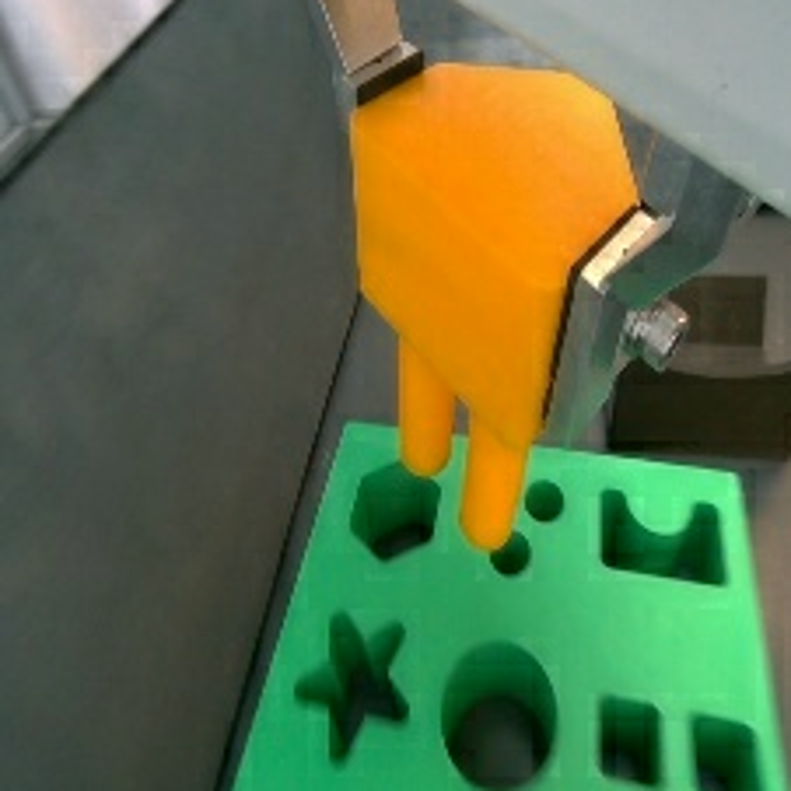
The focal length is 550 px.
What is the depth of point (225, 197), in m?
0.403
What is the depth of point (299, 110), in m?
0.494
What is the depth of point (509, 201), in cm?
11.8
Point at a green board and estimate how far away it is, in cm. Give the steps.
Position in the image: (596, 684)
Edges: (278, 644), (761, 644)
Apparent size = 761 - 278 = 483 px
Real size ≈ 23.1 cm
Depth = focal length × real size / apparent size = 550 × 23.1 / 483 = 26.3 cm
